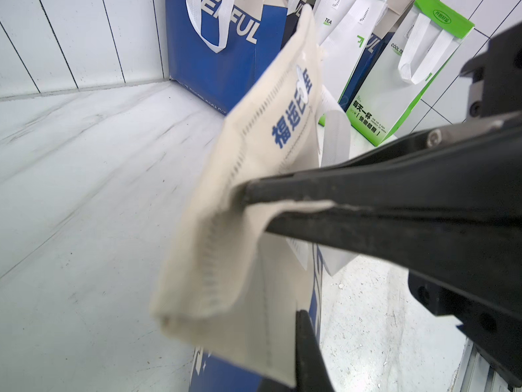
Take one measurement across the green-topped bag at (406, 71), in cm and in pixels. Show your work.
True size ≈ 11.9 cm
Opposite edges: (381, 53), (427, 87)
Size in pixels = √((427 - 381)² + (87 - 53)²) = 57 px
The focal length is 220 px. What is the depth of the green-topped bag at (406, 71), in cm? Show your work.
Depth = focal length × true size / size in pixels = 220 × 11.9 / 57 = 45.9 cm
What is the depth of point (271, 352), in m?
0.064
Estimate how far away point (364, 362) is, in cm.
28.3
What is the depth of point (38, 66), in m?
0.368
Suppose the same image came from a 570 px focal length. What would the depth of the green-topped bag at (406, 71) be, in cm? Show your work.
Depth = focal length × true size / size in pixels = 570 × 11.9 / 57 = 119.0 cm
